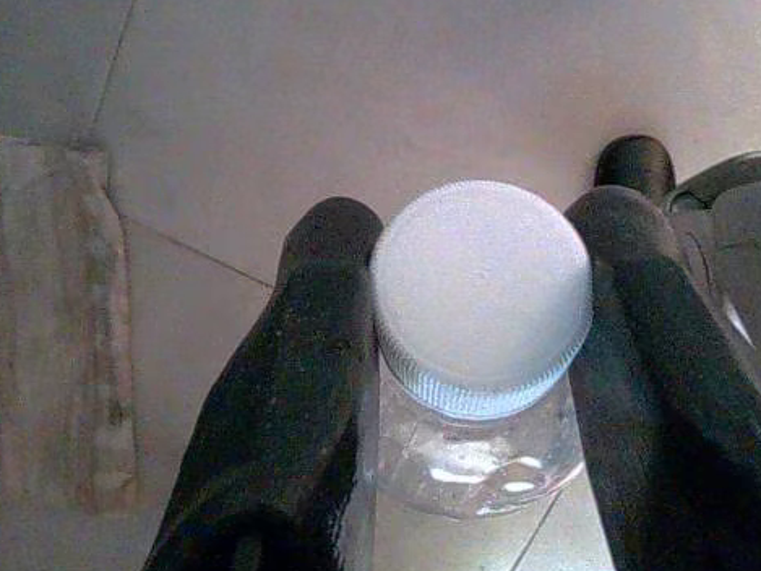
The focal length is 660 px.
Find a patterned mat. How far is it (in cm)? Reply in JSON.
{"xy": [12, 318], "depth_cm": 66.3}
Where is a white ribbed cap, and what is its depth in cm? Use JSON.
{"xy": [482, 302], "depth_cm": 8.0}
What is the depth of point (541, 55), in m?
0.58
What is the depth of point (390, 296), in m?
0.08
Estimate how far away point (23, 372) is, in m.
0.67
